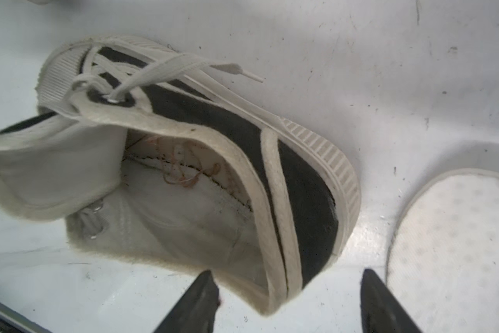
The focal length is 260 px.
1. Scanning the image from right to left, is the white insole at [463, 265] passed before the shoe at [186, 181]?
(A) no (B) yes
B
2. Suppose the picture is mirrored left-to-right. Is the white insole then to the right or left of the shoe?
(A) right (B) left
B
